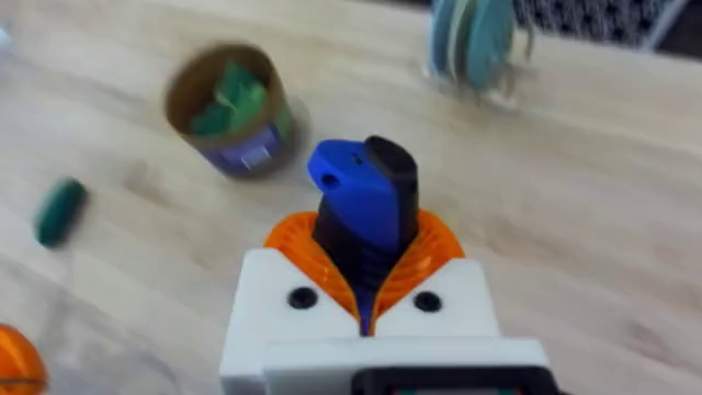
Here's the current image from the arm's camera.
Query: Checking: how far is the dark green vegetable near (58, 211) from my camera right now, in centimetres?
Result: roughly 51.3cm
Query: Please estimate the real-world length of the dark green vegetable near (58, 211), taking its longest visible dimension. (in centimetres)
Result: roughly 9.1cm
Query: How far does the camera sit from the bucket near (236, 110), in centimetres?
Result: roughly 45.2cm
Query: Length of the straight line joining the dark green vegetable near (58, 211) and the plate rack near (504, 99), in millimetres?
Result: roughly 584mm
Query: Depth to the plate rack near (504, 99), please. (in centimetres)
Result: roughly 50.3cm
